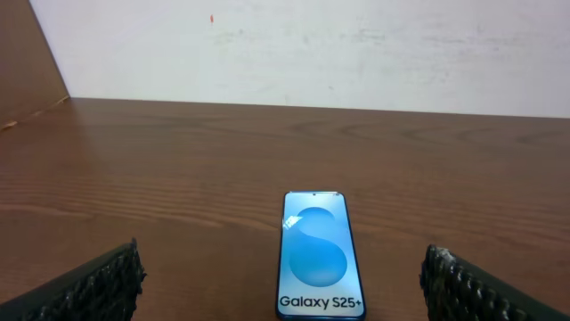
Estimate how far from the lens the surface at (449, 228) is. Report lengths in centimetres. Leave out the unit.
32.2

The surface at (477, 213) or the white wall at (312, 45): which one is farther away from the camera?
white wall at (312, 45)

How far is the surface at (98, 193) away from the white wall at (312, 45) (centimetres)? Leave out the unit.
41.9

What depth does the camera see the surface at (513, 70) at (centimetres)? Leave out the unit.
53.5

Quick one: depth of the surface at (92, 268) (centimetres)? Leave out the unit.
7.4

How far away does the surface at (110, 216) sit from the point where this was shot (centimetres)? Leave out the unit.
33.4

